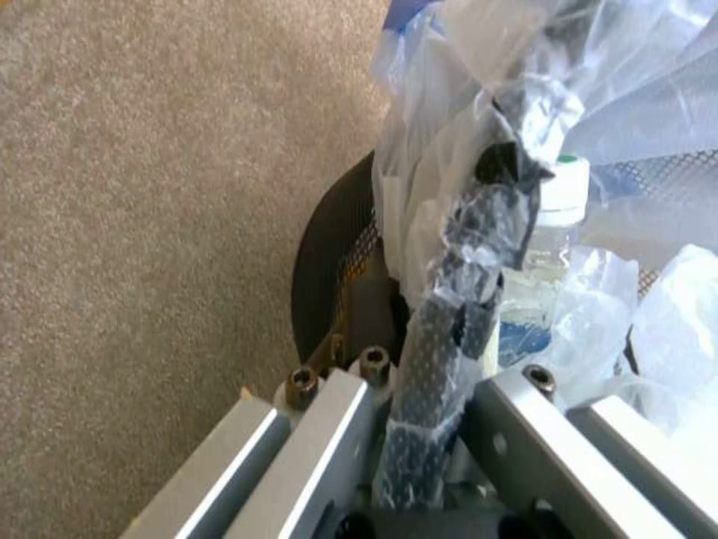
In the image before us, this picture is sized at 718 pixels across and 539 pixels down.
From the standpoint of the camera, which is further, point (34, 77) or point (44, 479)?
point (34, 77)

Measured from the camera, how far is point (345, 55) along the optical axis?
448mm

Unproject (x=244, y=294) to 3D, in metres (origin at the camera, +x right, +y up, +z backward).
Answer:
(-0.104, -0.015, -0.336)

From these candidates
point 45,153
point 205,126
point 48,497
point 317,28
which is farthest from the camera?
point 317,28

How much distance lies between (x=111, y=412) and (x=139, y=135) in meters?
0.177

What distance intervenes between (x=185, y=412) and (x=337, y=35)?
36.1 centimetres

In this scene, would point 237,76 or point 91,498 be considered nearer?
point 91,498

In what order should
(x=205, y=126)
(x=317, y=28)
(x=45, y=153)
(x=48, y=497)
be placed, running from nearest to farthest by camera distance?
(x=48, y=497) → (x=45, y=153) → (x=205, y=126) → (x=317, y=28)

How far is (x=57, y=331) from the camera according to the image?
26.7 cm

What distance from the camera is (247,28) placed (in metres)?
0.390

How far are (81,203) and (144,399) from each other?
129 mm

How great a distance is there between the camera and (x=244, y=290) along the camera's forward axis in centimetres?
33.6

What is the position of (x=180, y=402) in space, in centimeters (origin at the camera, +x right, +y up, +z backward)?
(-14.4, -7.9, -29.5)

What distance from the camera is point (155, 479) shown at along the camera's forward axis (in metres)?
0.278

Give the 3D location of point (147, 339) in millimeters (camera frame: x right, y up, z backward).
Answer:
(-170, -41, -293)

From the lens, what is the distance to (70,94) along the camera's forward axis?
0.301m

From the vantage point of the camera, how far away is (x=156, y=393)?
0.289 meters

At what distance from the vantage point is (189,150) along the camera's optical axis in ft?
1.106

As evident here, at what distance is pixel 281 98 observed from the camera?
39.4 centimetres

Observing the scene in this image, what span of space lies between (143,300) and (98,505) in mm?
116

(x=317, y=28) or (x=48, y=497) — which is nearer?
(x=48, y=497)

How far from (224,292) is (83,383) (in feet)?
0.376

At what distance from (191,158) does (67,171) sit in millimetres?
94
